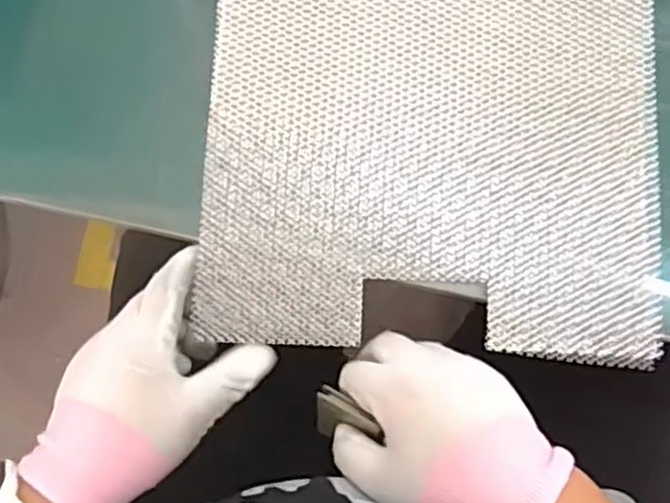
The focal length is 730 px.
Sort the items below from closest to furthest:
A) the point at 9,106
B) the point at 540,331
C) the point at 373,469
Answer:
the point at 373,469, the point at 540,331, the point at 9,106

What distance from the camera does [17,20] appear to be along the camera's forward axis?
0.961 meters

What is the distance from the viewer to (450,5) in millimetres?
469

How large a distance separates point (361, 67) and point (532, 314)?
18.8 cm

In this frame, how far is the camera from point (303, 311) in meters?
0.447

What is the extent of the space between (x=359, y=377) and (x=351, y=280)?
2.39 inches

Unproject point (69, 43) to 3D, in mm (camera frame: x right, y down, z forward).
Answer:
(-359, -284, 1010)

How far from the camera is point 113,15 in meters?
1.022

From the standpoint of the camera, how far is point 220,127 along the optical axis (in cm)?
45.1

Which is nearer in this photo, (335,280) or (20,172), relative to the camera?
(335,280)

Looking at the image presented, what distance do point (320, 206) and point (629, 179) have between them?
191 millimetres

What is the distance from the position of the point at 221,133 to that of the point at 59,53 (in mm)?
659

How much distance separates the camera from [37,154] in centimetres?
101.9

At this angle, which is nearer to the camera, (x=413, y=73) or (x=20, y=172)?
(x=413, y=73)

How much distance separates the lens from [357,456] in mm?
408

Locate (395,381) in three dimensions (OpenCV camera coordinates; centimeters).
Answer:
(3.4, 7.1, 40.2)

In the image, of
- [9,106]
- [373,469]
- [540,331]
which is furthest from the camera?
[9,106]

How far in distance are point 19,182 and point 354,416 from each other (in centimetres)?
76.6

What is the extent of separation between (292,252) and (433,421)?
0.454 ft

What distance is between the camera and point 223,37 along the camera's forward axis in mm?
461

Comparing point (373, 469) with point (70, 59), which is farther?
point (70, 59)

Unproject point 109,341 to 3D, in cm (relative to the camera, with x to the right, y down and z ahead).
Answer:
(-12.8, 5.1, 42.6)

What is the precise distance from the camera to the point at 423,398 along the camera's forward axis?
15.19 inches
